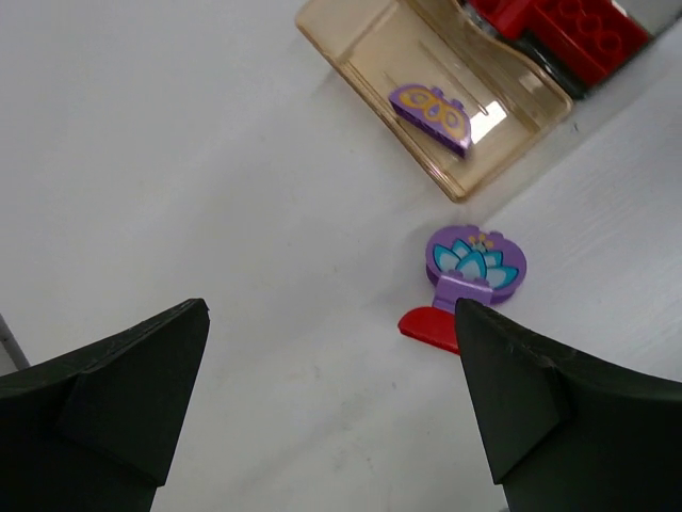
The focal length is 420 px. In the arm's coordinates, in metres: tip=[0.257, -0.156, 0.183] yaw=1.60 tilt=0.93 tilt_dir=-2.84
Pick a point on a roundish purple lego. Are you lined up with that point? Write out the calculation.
Roundish purple lego: pixel (467, 251)
Spot straight below the gripper: (414, 281)
Gap right in the picture: about 0.040 m
Gap up in the picture: about 0.022 m
Picture right, in the arm's axes = (cos(yaw), sin(yaw)) = (cos(1.60), sin(1.60)) = (-0.029, 1.000)
Picture up, in the arm's axes = (-sin(yaw), cos(yaw)) = (-1.000, -0.029)
Move = gap right * picture right + gap up * picture up = 0.040 * (-0.029, 1.000) + 0.022 * (-1.000, -0.029) = (-0.023, 0.039) m
Target = tip + move = (0.257, -0.156) + (-0.023, 0.039) = (0.234, -0.117) m
Distance to move = sqrt((-0.023)^2 + 0.039^2) = 0.045 m
Lined up (within 0.02 m)? 0.045 >= 0.02, so no
